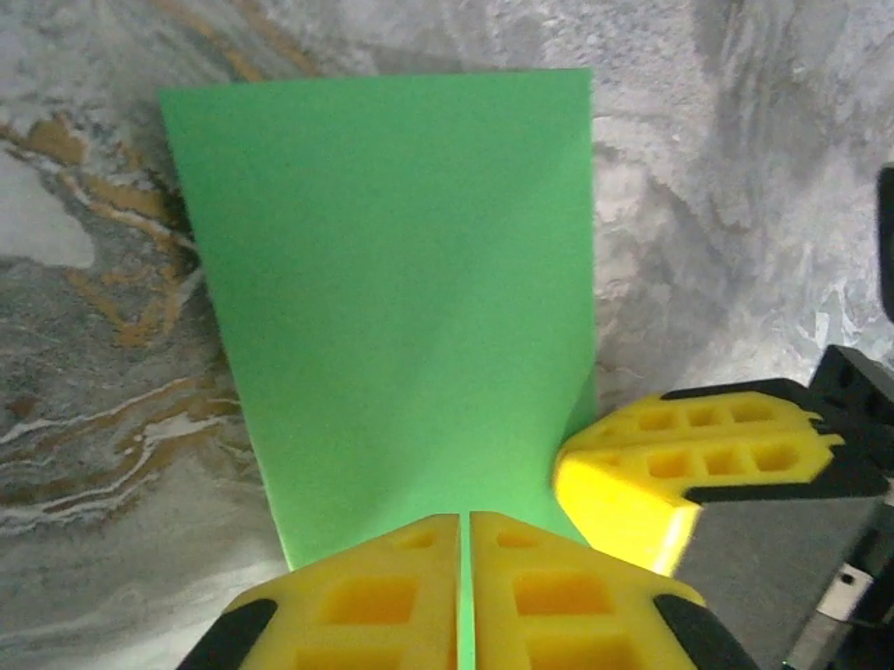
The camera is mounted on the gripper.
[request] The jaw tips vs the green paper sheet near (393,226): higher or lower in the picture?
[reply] lower
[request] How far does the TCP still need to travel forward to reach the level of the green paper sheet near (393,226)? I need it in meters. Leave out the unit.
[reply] 0.028
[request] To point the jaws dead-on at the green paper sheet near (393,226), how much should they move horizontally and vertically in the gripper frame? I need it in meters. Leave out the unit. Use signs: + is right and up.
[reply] -0.012, 0.047
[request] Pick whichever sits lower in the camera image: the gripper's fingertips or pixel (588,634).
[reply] pixel (588,634)
